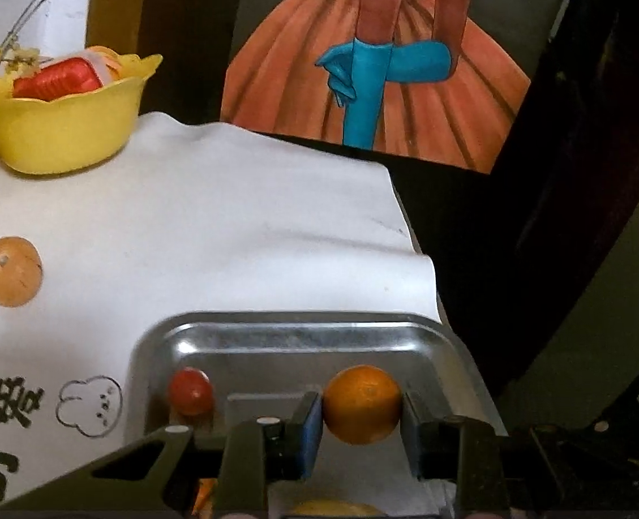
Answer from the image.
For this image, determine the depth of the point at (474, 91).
76.2 cm

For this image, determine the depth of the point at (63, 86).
32.5 cm

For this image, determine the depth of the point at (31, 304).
24.2 cm

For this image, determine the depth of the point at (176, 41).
62.9 cm

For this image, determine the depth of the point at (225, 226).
35.6 cm

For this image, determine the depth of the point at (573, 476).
6.2 cm

